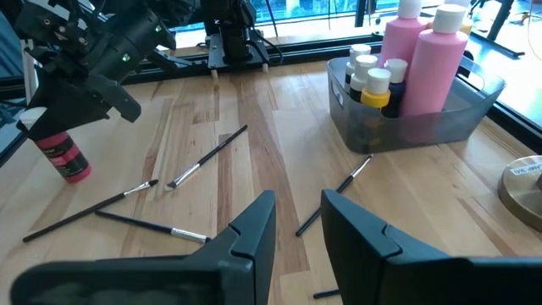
The Euclidean distance from the gripper fingertips to the grey tray @ (373, 134) is 26.1 cm.
Lining up the fingers on the white cap @ (395, 64) means moving them 13.4 cm to the right and 3.9 cm up.
Seen from the camera, the white cap @ (395, 64) lies at a depth of 33.3 cm.
Distance from the fingertips to the small red bottle @ (59, 148): 35.3 cm.
